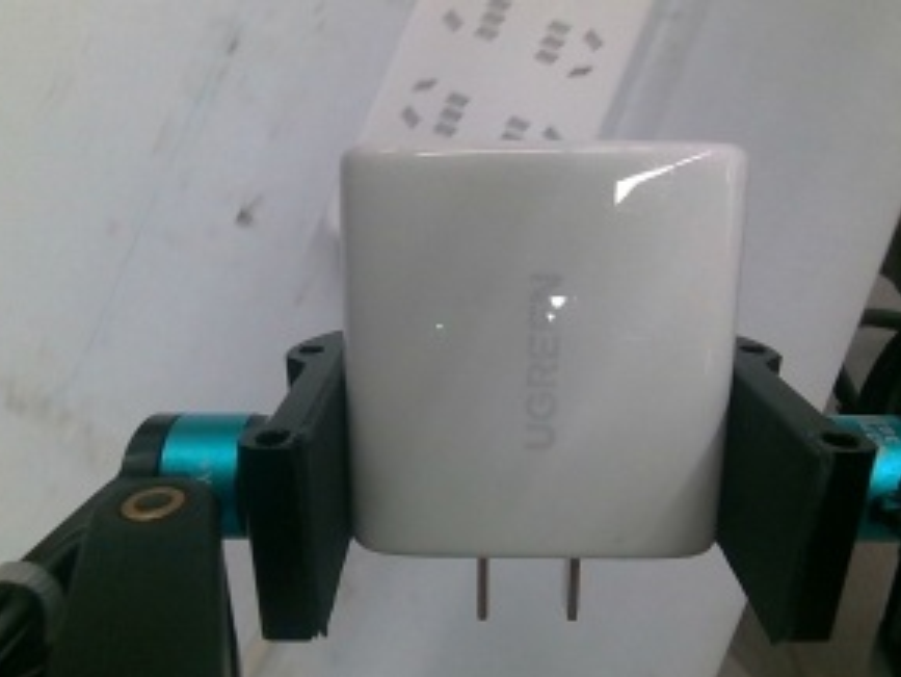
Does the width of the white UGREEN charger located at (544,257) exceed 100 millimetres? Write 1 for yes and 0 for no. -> 0
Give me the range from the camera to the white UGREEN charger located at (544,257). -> 8.4 centimetres
